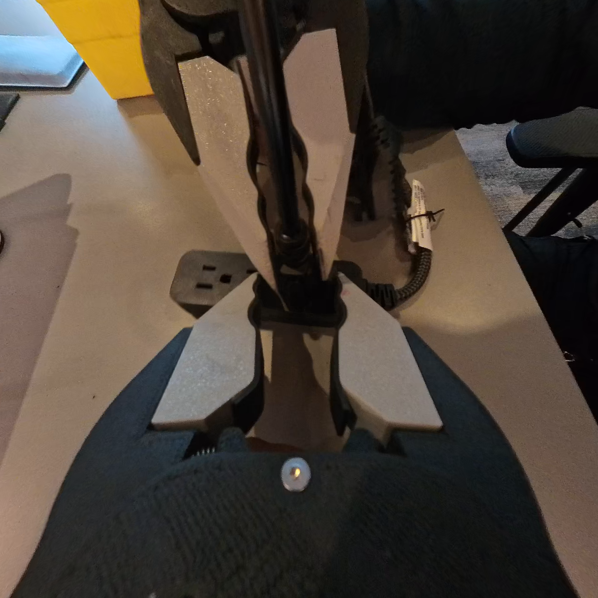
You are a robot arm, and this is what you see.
- What is the depth value of the surface at (372, 428)?
- 0.065 m
- Which sits further from the lens, the surface at (192, 209) or the surface at (542, 234)?
- the surface at (542, 234)
- Work out how far the surface at (219, 4) is from the camera's viewpoint.
- 0.097 m
- Compute the depth of the surface at (201, 199) in camera coordinates.
- 0.219 m
- How far off is the surface at (534, 343) from whoever took this picture?
- 0.158 m
